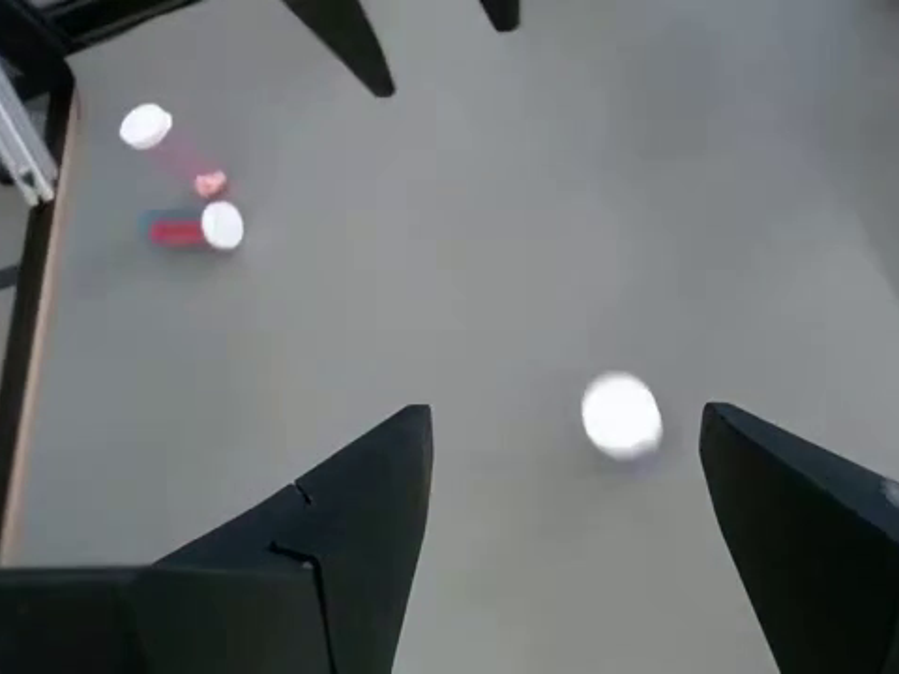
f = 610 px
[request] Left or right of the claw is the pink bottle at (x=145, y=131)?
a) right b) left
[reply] b
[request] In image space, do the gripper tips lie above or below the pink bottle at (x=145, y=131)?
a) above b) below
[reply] b
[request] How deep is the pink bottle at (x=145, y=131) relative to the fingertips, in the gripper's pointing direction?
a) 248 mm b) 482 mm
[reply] a
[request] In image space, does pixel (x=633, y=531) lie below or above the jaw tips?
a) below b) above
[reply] a
